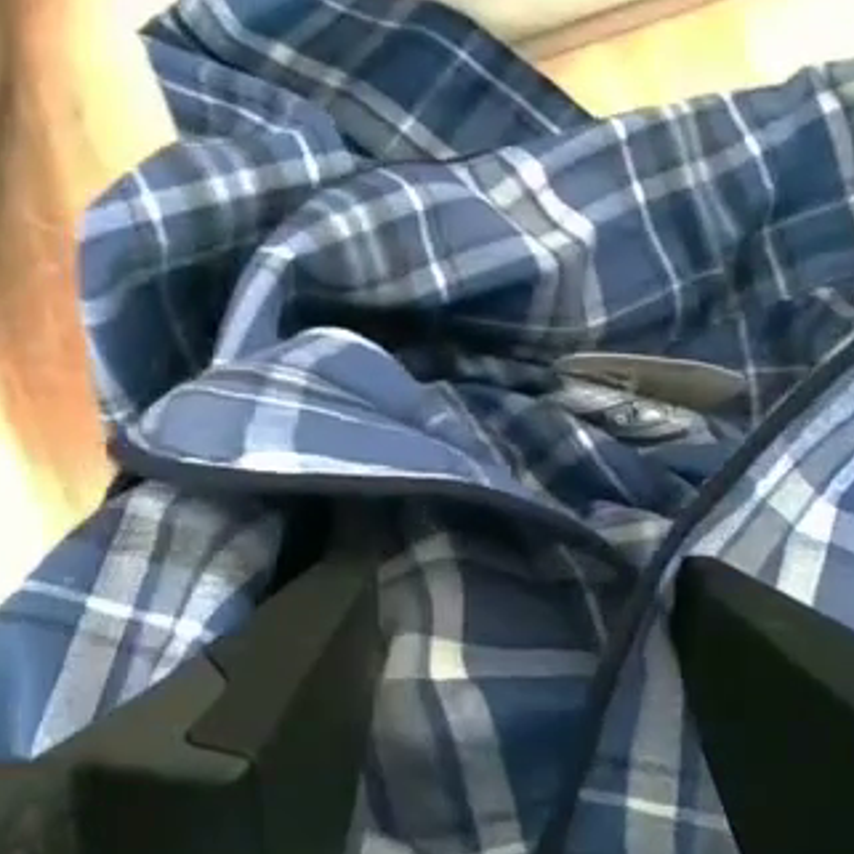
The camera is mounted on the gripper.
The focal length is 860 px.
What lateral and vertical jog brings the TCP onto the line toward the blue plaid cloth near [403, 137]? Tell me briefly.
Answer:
You'd go 2.6 centimeters left and 5.0 centimeters up.
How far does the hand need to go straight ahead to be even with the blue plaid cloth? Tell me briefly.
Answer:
The blue plaid cloth: 17.5 centimeters.
